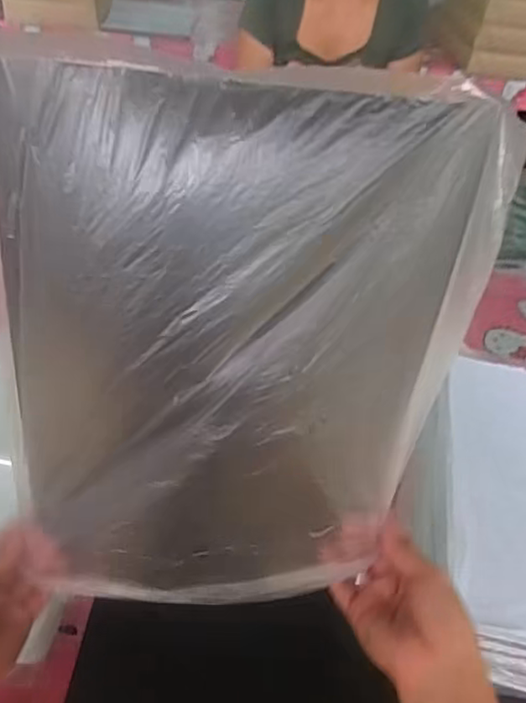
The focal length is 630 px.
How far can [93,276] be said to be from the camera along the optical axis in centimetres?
35.2

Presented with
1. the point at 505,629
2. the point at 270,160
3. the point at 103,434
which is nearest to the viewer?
the point at 270,160

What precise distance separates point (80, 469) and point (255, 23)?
146.1cm

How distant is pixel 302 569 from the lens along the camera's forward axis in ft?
1.435

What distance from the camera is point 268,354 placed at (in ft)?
1.207

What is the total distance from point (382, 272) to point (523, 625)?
1.089ft

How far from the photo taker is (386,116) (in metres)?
0.353

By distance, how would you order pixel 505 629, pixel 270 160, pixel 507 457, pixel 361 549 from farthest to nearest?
pixel 507 457 → pixel 505 629 → pixel 361 549 → pixel 270 160

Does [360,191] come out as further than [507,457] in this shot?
No

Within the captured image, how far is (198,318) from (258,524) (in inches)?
5.66

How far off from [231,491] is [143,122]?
0.206 meters

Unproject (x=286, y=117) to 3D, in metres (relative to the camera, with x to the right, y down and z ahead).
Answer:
(0.009, -0.106, 0.343)

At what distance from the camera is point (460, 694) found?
36.1 cm

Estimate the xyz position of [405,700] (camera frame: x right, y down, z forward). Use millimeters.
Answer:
(94, 226, 378)

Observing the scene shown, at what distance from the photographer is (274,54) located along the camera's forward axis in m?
1.636

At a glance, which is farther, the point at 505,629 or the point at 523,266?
the point at 523,266

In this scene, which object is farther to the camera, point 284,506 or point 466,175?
point 284,506

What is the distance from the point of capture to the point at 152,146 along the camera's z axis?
337 mm

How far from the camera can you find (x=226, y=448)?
0.382 m

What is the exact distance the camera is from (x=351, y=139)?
35.1 cm

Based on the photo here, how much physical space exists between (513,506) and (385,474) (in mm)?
248

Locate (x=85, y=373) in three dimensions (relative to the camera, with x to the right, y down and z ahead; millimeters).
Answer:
(-105, 15, 372)

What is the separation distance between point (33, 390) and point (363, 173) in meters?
0.222
